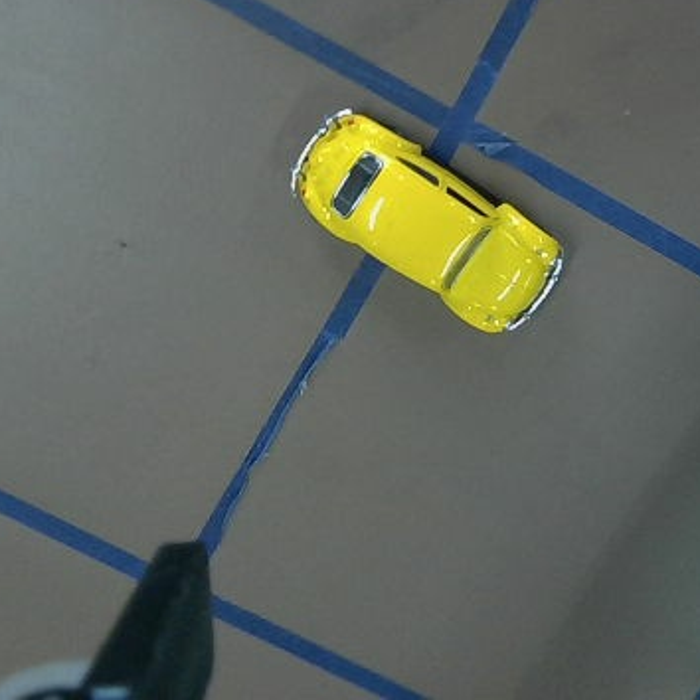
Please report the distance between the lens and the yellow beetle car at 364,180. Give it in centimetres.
34.7cm
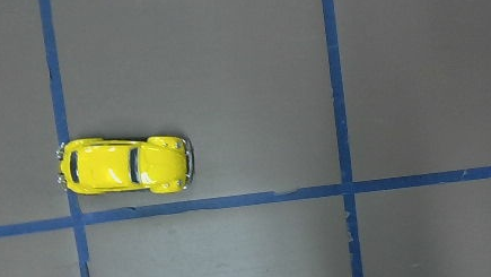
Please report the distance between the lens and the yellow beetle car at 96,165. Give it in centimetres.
42.4cm
